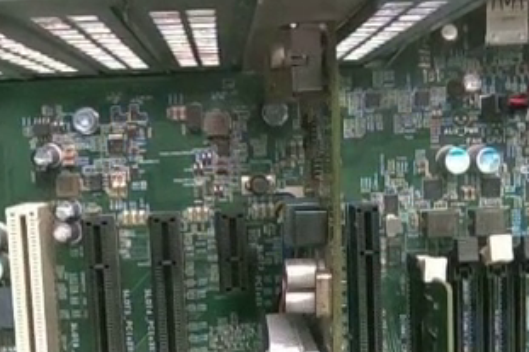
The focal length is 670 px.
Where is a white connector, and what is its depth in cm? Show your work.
Location: (29, 221)
Edges: (15, 347), (61, 343)
Size in pixels = √((61 − 15)² + (347 − 343)²) = 46 px
Actual size ≈ 1.4 cm
Distance from the camera = focal length × actual size ÷ size in pixels = 670 × 1.4 ÷ 46 = 20.4 cm
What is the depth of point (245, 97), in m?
0.210
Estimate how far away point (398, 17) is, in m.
0.132
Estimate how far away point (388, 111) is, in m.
0.212
